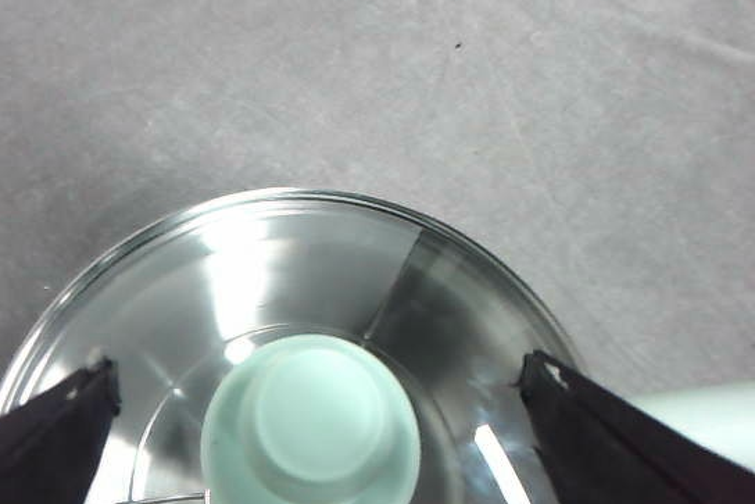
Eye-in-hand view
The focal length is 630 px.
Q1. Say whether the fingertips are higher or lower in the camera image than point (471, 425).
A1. higher

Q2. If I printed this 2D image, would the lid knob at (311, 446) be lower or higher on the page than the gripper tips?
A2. lower

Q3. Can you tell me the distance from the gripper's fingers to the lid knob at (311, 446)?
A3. 1.4 centimeters

